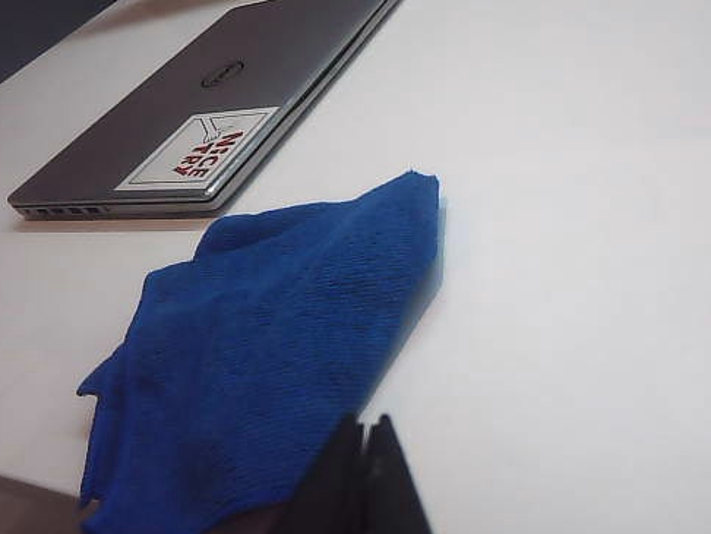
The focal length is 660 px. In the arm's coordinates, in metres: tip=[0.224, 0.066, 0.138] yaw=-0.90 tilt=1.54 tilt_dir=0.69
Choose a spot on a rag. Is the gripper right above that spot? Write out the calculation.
Rag: pixel (264, 363)
Where the gripper would land: below the image
Offset right in the image ≈ -0.101 m
Offset up in the image ≈ 0.124 m
Image right, in the arm's axes = (cos(yaw), sin(yaw)) = (cos(-0.90), sin(-0.90)) = (0.622, -0.783)
Image up, in the arm's axes = (-sin(yaw), cos(yaw)) = (0.783, 0.622)
Move = offset right × image right + offset up × image up = -0.101 × (0.622, -0.783) + 0.124 × (0.783, 0.622) = (0.034, 0.156) m
Target = tip + move = (0.224, 0.066) + (0.034, 0.156) = (0.258, 0.222) m
Length of the move = √(0.034² + 0.156²) = 0.160 m
Lined up (within 0.02 m)? 0.160 ≥ 0.02, so no
